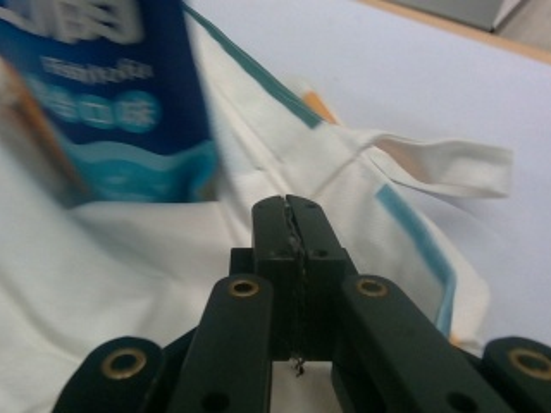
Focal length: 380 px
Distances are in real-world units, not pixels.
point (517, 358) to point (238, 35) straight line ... 37 centimeters.
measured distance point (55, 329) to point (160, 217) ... 7 centimeters.
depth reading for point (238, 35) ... 37 centimeters.
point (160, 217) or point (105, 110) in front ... Point (105, 110).
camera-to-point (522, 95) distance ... 31 centimeters.
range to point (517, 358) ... 6 centimeters.
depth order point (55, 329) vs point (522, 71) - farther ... Point (522, 71).
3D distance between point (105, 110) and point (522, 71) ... 34 centimeters.
